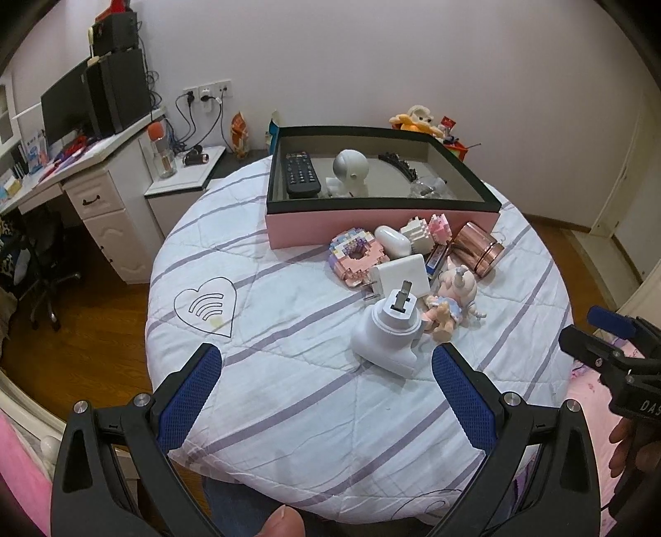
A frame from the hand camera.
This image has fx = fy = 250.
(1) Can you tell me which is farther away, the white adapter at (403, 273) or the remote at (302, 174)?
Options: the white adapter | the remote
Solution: the remote
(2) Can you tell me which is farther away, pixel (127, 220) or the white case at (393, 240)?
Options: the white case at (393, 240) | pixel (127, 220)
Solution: pixel (127, 220)
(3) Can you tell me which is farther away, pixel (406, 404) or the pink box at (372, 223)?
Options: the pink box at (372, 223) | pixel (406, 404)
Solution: the pink box at (372, 223)
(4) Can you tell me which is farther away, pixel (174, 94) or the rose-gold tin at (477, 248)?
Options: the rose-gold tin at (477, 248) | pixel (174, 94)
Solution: pixel (174, 94)
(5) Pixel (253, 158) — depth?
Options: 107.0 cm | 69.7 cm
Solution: 107.0 cm
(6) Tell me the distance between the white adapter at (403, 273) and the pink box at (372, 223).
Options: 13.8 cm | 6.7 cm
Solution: 6.7 cm
